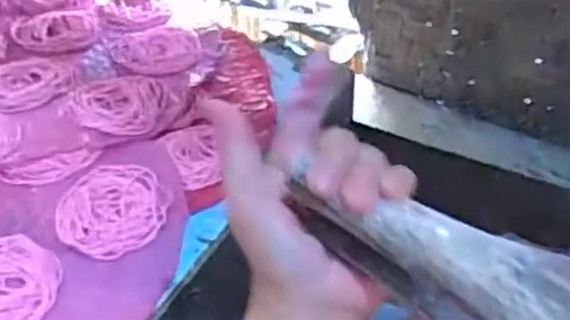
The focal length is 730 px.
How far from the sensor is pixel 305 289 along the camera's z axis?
0.344 metres

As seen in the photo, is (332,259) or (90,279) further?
(90,279)

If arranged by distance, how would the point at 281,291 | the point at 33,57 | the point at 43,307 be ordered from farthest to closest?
the point at 33,57, the point at 43,307, the point at 281,291

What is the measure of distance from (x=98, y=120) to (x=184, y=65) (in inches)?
4.24

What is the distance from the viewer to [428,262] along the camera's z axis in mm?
310

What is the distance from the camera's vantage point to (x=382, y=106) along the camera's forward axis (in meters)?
0.923

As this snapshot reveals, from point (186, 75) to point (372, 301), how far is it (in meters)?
0.387

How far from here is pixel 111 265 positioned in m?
0.521

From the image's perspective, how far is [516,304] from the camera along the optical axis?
294 millimetres

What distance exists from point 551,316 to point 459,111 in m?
0.621

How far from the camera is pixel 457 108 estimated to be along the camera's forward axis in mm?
892

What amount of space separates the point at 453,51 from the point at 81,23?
416 mm

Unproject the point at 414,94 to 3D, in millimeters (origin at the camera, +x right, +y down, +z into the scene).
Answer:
(166, -84, 925)

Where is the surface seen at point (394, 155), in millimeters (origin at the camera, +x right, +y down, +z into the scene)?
(112, -5, 744)

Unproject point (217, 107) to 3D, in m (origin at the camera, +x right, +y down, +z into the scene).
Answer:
(-0.032, -0.026, 0.362)

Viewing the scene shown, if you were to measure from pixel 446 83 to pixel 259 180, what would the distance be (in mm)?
582

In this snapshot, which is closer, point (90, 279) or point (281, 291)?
point (281, 291)

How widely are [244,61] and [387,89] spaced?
28.7cm

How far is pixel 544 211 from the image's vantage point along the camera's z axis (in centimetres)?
69.1

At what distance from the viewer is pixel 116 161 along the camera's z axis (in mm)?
592

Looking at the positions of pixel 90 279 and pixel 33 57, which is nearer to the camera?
pixel 90 279

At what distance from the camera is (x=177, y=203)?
0.560 meters

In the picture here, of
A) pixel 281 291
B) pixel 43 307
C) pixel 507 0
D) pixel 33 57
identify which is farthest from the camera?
pixel 507 0
